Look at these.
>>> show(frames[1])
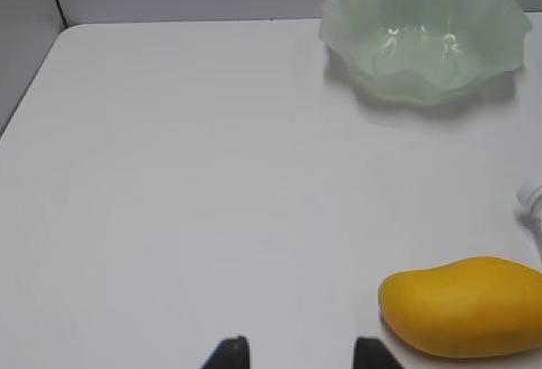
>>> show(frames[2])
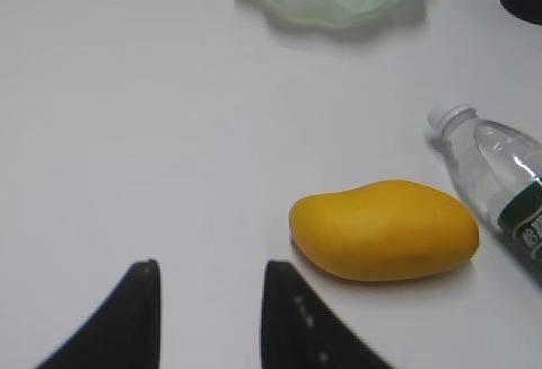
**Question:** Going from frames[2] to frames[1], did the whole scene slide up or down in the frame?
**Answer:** down

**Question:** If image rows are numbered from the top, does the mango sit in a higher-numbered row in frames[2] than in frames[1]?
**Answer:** no

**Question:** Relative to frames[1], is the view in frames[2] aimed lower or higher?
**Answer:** lower

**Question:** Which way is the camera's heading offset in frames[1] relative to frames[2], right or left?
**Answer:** left

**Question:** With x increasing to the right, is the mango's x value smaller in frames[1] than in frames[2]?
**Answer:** no

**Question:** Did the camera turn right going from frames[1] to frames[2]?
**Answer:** yes

